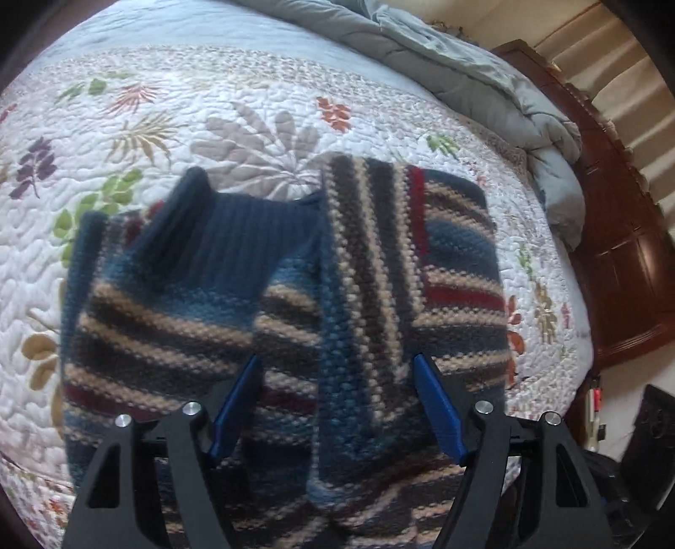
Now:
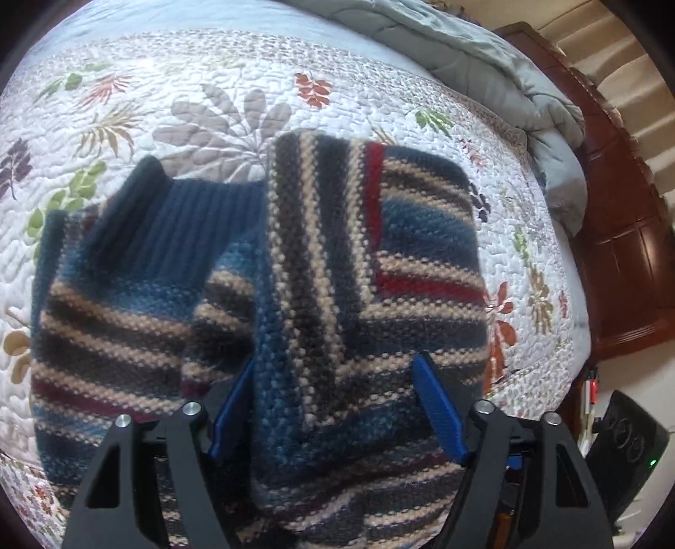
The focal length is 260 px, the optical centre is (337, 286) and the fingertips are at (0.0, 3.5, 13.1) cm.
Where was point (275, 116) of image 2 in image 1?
[305, 139]
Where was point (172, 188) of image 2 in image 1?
[218, 201]
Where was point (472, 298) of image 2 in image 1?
[499, 306]
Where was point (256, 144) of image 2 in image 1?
[292, 164]
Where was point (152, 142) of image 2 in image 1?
[190, 154]
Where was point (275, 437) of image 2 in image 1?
[345, 435]
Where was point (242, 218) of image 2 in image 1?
[291, 235]
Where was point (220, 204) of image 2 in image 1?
[268, 219]
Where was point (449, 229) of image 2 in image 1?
[478, 245]
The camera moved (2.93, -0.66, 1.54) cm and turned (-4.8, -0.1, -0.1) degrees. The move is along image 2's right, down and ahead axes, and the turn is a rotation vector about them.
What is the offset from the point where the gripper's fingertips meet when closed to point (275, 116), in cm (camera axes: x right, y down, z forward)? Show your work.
In image 1: (305, 139)
Lens distortion: too large to triangulate
Depth by eye ≈ 22.0 cm
Right of the camera ≈ -6.4 cm
Down from the camera ≈ -17.5 cm
From the fingertips = (right, down, depth) − fingertips = (-6.4, -17.5, 22.0) − (0.0, 3.5, 13.1) = (-6.4, -21.0, 8.9) cm
Between the fingers? no
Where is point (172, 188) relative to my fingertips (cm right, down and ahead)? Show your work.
In image 1: (218, 201)
Lens distortion: too large to triangulate
Depth by eye ≈ 13.7 cm
Right of the camera ≈ -10.9 cm
Down from the camera ≈ -6.5 cm
From the fingertips = (right, down, depth) − fingertips = (-10.9, -6.5, 13.7) − (0.0, 3.5, 13.1) = (-10.9, -10.0, 0.6) cm
Between the fingers? no
